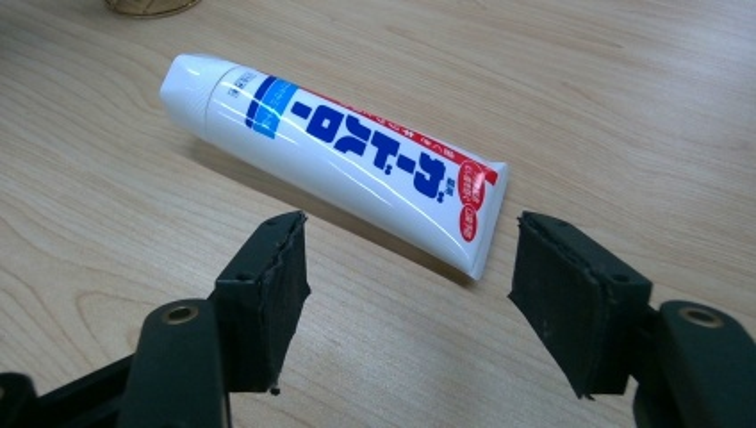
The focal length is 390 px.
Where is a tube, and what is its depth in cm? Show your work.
Pixel: (330, 148)
Edges: (174, 59), (494, 224)
Span in the image = sqrt((494 - 174)^2 + (224 - 59)^2) = 360 px
Actual span ≈ 15.3 cm
Distance = focal length * actual span / span in the image = 390 * 15.3 / 360 = 16.6 cm
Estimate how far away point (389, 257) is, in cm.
16.1
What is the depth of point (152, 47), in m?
0.237
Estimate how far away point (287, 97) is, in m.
0.161
